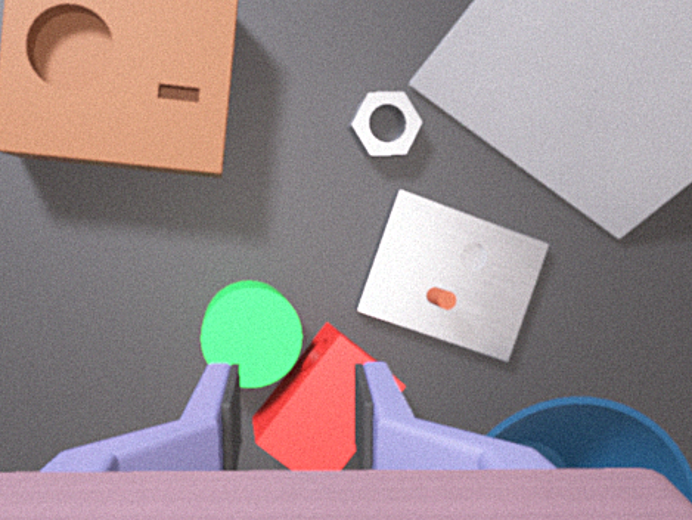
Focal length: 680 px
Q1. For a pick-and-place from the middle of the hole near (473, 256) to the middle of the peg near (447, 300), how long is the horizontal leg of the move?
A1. approx. 3 centimetres

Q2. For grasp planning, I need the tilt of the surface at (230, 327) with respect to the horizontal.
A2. approx. 0°

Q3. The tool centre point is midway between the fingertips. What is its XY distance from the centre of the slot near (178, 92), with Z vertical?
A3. approx. 11 centimetres

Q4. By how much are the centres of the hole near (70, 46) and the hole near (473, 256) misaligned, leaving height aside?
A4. approx. 23 centimetres

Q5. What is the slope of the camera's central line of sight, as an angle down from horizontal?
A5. approx. 79°

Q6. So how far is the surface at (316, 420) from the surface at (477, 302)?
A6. approx. 11 centimetres

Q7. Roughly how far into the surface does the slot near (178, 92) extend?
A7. approx. 1 centimetre

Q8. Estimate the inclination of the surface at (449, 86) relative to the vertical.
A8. approx. 52°

